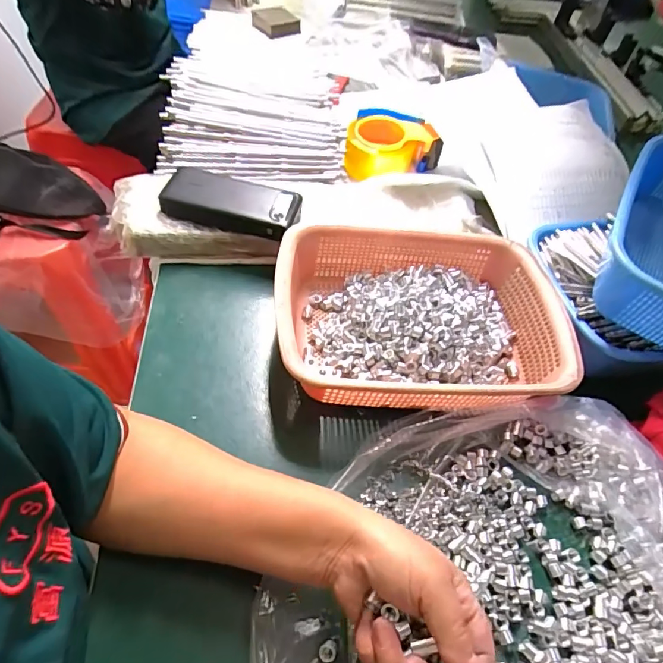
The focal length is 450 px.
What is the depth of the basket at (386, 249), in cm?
47.5
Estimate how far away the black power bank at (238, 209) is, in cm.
52.7
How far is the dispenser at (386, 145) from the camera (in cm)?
69.6
